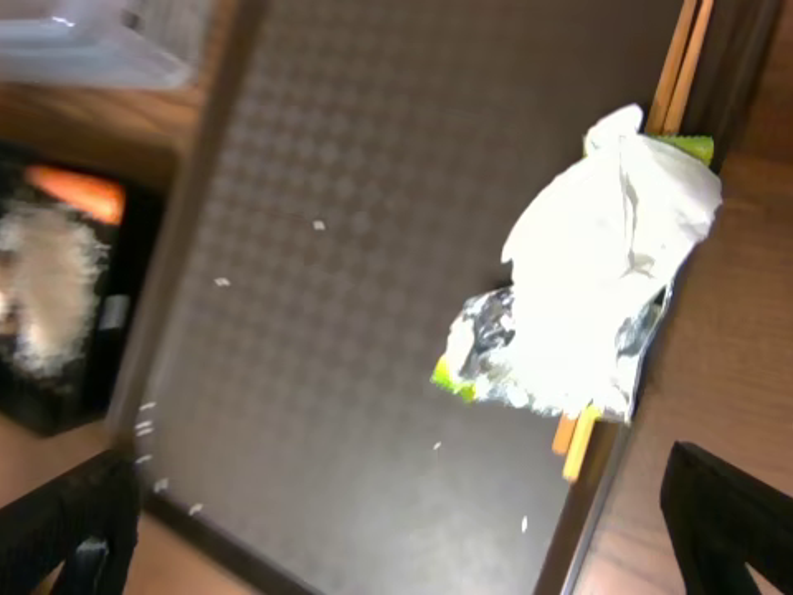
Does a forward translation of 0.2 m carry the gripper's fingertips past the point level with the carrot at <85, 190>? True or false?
false

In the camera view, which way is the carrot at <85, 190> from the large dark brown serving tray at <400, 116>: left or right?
left

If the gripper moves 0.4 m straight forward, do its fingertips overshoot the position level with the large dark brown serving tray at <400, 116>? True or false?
true

